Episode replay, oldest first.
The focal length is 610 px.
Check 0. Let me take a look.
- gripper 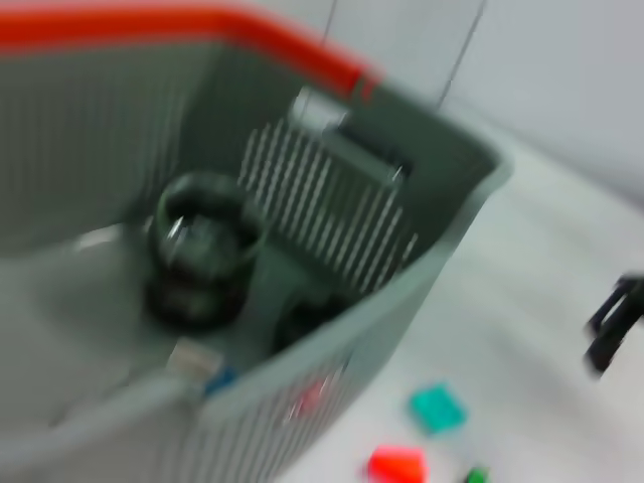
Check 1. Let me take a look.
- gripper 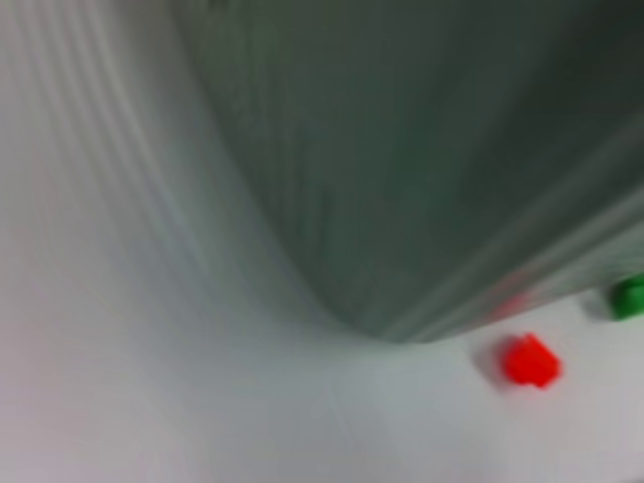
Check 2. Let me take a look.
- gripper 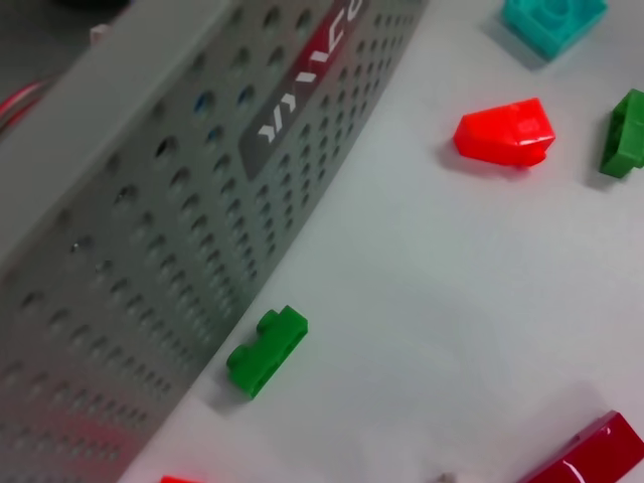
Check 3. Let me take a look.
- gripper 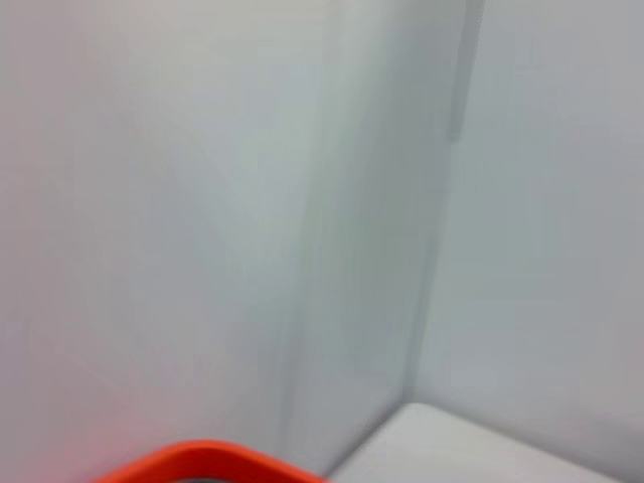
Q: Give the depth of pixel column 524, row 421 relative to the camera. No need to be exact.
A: 850 millimeters
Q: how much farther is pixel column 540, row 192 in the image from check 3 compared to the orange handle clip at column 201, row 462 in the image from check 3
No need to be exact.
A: 371 millimeters
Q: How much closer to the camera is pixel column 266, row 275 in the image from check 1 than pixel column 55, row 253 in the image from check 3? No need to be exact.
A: 103 millimeters
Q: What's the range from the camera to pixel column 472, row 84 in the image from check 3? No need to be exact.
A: 791 millimeters
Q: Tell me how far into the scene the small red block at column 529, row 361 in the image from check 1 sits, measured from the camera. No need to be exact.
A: 214 millimeters
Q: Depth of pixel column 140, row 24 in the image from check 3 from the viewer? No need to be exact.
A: 341 millimeters
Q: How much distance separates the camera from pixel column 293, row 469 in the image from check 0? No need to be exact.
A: 384 millimeters
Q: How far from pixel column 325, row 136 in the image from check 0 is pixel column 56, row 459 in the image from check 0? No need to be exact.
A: 352 millimeters
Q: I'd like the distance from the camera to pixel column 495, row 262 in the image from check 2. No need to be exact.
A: 233 millimeters
